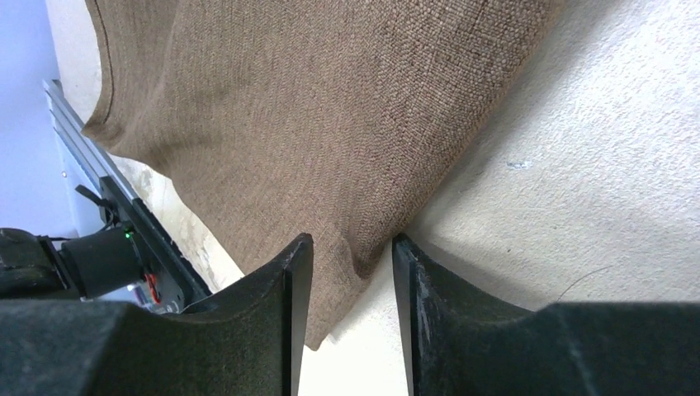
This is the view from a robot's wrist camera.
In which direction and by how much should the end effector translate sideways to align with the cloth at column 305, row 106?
2.1 centimetres left.
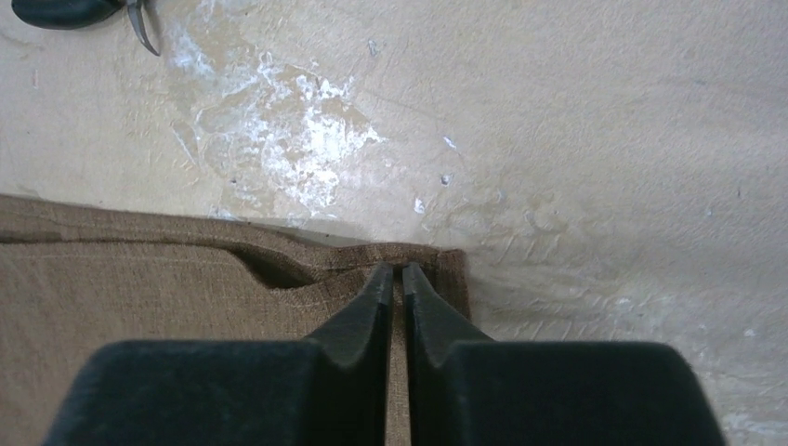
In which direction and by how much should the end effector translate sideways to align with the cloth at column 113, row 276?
15.1 centimetres left.
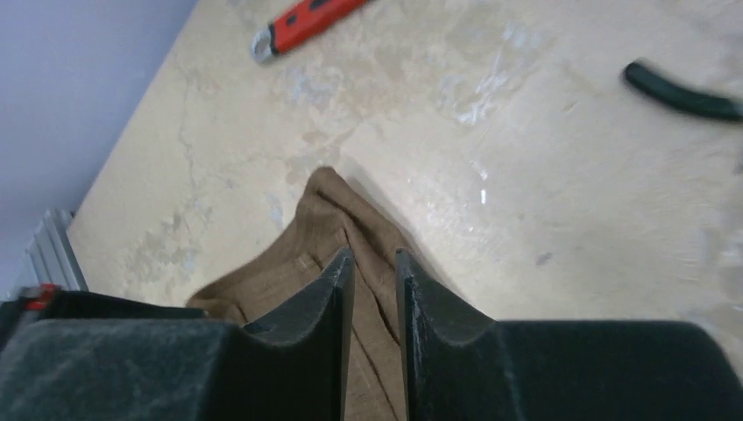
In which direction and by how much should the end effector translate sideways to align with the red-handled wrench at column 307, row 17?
6.0 centimetres left.
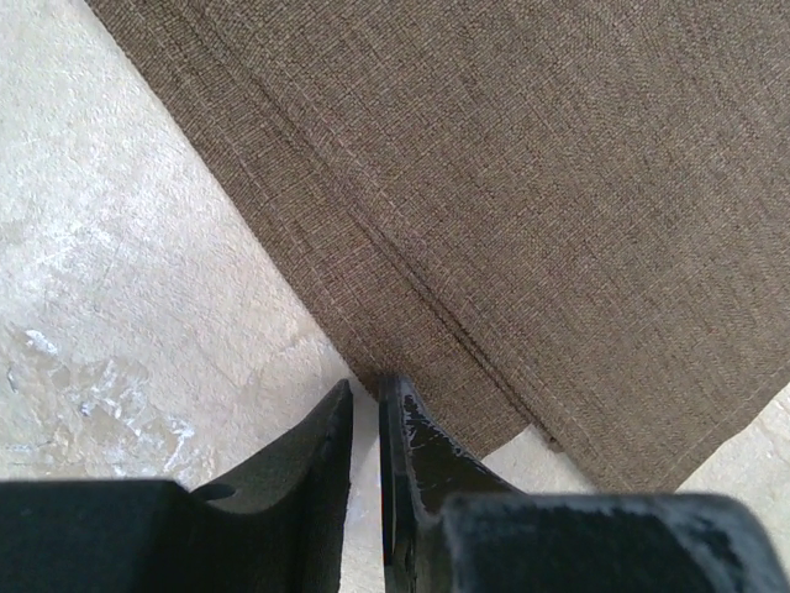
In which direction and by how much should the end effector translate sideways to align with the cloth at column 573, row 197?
5.6 centimetres right.
